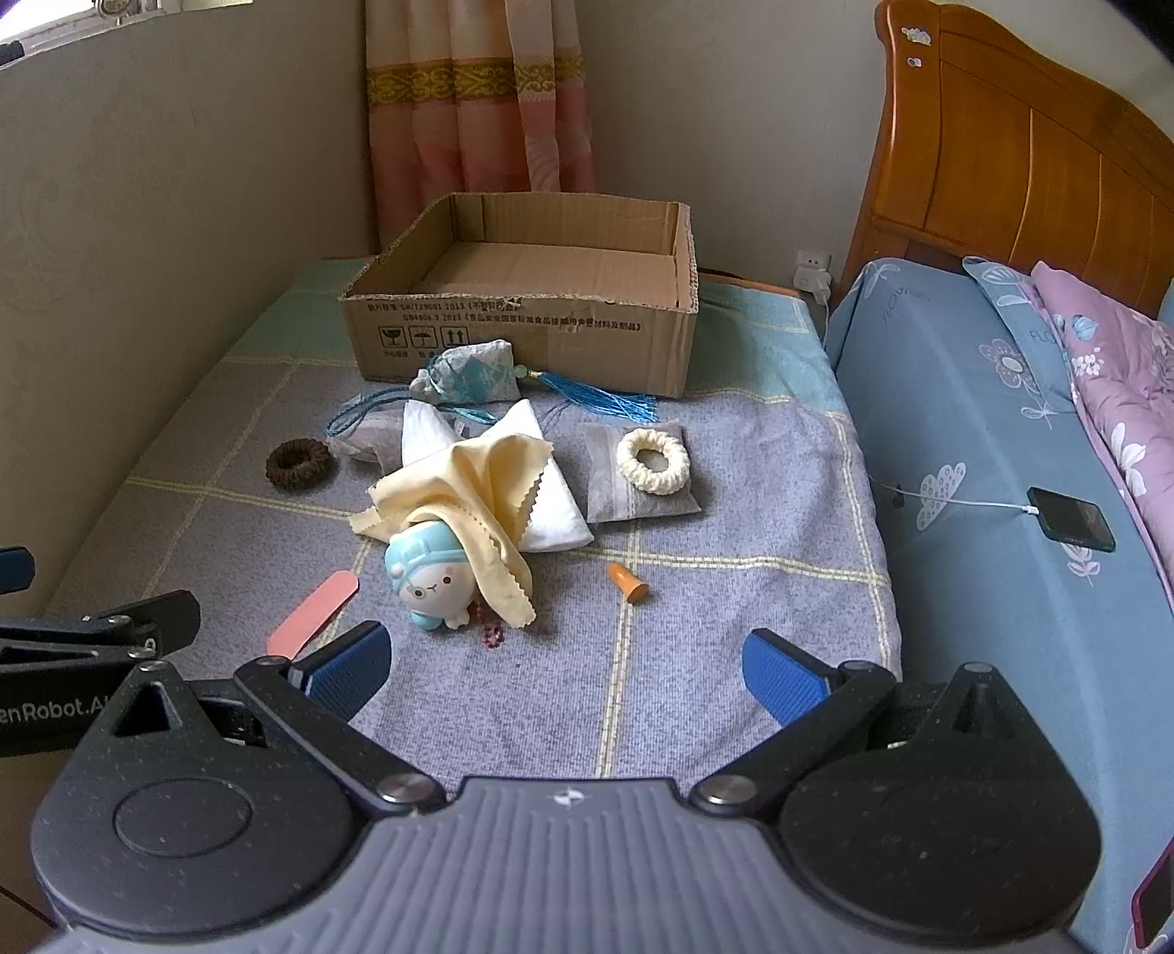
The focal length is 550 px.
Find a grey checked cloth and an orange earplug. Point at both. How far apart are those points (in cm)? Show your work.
Grey checked cloth: at (697, 624), depth: about 27.1 cm
Orange earplug: at (627, 581), depth: about 28.2 cm
Offset across the image: about 4.1 cm
Depth offset = 28.2 - 27.1 = 1.1 cm
Straight-line distance = sqrt(offset across the image^2 + depth offset^2) = sqrt(4.1^2 + 1.1^2) = 4.2 cm
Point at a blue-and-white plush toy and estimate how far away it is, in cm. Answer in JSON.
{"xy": [433, 580], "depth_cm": 25.0}
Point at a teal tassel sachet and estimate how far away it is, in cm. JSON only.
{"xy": [469, 378], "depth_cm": 36.9}
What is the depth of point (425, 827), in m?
0.049
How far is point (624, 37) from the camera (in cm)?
79.9
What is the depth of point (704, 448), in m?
0.358
